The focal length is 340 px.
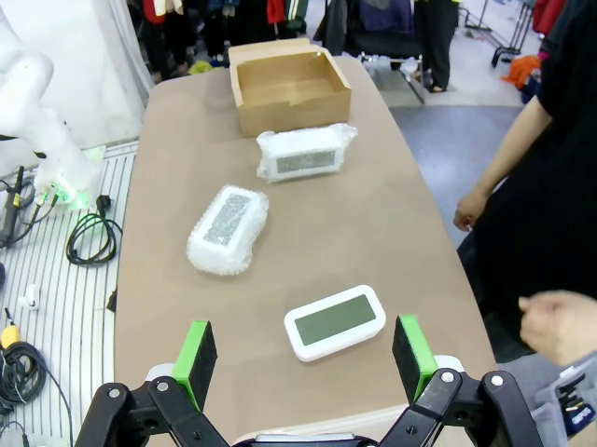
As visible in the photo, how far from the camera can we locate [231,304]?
51.7 centimetres

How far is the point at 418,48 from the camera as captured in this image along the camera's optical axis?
73.46 inches

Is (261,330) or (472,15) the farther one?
(472,15)

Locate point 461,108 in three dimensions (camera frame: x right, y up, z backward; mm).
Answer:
(1179, 889, -2186)

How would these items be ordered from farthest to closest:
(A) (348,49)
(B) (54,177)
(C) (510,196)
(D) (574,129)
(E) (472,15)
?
(E) (472,15) > (A) (348,49) > (B) (54,177) > (C) (510,196) > (D) (574,129)

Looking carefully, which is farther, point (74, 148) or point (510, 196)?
point (74, 148)

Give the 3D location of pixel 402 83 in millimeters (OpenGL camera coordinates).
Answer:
(770, 1101, -2311)

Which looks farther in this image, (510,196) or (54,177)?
(54,177)

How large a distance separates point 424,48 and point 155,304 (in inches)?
93.87

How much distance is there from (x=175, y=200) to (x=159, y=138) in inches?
8.00

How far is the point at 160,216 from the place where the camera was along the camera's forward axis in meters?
0.611

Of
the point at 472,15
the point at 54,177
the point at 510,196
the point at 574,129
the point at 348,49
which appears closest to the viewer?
the point at 574,129

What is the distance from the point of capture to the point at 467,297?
511 millimetres

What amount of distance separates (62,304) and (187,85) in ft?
2.128

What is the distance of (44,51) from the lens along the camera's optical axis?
124.1 centimetres

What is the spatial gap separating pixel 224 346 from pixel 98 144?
194.2 centimetres

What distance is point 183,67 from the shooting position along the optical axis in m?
2.368

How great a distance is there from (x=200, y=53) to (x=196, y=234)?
8.548 feet

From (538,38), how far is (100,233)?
479.7 cm

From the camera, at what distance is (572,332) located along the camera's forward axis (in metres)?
0.290

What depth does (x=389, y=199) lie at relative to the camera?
0.620 metres

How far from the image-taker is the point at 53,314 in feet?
2.071

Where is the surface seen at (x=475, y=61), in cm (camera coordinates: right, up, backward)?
(163.1, 156.5, -259.8)
